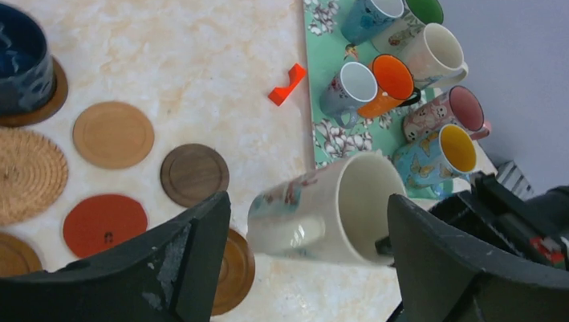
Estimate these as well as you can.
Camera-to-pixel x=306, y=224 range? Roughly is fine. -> Approx. 249 millimetres
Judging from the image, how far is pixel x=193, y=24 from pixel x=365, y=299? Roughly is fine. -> Approx. 504 millimetres
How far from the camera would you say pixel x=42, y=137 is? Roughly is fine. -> Approx. 413 millimetres
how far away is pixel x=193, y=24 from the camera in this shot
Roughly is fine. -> Approx. 551 millimetres
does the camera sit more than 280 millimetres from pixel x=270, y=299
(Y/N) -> Y
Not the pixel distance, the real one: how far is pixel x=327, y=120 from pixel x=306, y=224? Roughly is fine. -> Approx. 370 millimetres
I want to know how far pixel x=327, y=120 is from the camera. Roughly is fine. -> Approx. 596 millimetres
